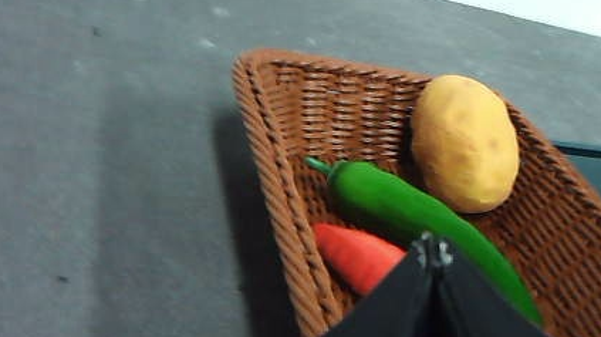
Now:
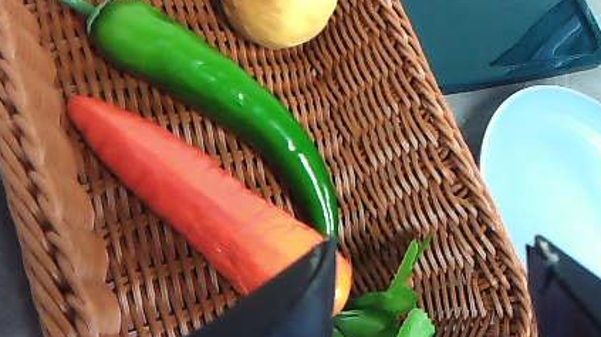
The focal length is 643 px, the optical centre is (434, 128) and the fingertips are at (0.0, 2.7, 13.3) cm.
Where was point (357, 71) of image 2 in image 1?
[544, 229]
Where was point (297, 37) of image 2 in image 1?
[488, 193]
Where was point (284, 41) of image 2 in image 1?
[477, 196]
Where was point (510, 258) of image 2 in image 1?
out of view
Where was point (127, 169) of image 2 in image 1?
[355, 269]
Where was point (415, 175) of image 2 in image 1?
out of view
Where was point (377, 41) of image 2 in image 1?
[559, 200]
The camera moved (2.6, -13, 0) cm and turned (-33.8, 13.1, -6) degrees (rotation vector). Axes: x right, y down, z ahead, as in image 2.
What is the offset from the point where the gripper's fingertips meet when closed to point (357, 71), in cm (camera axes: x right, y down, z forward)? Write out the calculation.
Match in image 1: (544, 229)
Lens distortion: small
With the camera's turn undone = (544, 229) rotated by (33.8, -13.1, 6) degrees = (404, -166)
Parallax in y = -166 - 71 = -237 px
Pixels from centre = -166 - 128 = -294 px
Depth = (focal length · move down - pixels from centre · move ahead) / parallax = (643 · (-13) - (-294) · 0) / (-237) = (-8359 - 0) / (-237) = -8359 / (-237) = 35.3 cm
Right of the camera = (x - centre x) · depth / focal length = (357 - 434) · 35.3 / 643 = -4.2 cm
Down from the camera = (y - centre y) · depth / focal length = (71 - 128) · 35.3 / 643 = -3.1 cm
Offset = (right, down, depth) - fingertips = (-4.2, -3.1, 35.3) - (0.0, 2.7, 13.3) = (-4.2, -5.8, 22.0) cm
Would the fingertips close on that exact spot? no
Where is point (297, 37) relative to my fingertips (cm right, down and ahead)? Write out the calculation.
Match in image 1: (488, 193)
Lens distortion: small
With the camera's turn undone = (488, 193) rotated by (33.8, -13.1, 6) degrees = (348, -219)
Parallax in y = -219 - 37 = -256 px
Pixels from centre = -219 - 128 = -347 px
Depth = (focal length · move down - pixels from centre · move ahead) / parallax = (643 · (-13) - (-347) · 0) / (-256) = (-8359 - 0) / (-256) = -8359 / (-256) = 32.7 cm
Right of the camera = (x - centre x) · depth / focal length = (297 - 434) · 32.7 / 643 = -7.0 cm
Down from the camera = (y - centre y) · depth / focal length = (37 - 128) · 32.7 / 643 = -4.6 cm
Offset = (right, down, depth) - fingertips = (-7.0, -4.6, 32.7) - (0.0, 2.7, 13.3) = (-7.0, -7.3, 19.4) cm
Would the fingertips close on that exact spot? no
